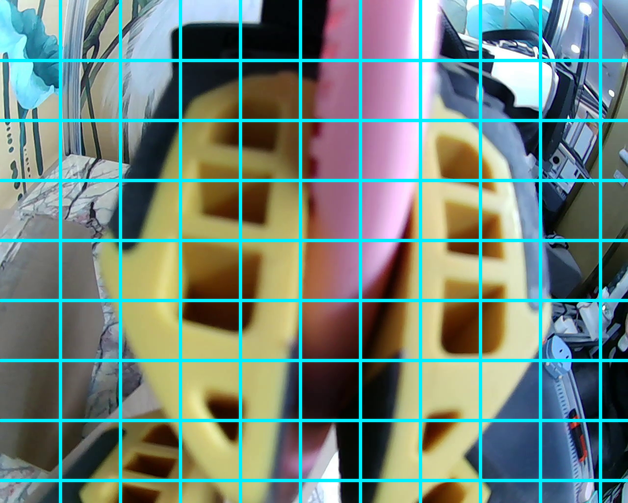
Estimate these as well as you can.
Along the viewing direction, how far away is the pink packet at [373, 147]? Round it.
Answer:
3 centimetres
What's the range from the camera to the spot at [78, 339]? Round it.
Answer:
27 centimetres
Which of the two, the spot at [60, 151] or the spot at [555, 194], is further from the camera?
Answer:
the spot at [555, 194]
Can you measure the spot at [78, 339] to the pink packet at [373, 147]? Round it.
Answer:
35 centimetres
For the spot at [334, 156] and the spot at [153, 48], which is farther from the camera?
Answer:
the spot at [153, 48]
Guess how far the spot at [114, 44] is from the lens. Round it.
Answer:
52 centimetres
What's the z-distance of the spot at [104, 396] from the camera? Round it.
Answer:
30 centimetres
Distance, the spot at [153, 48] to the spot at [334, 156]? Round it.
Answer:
69 centimetres
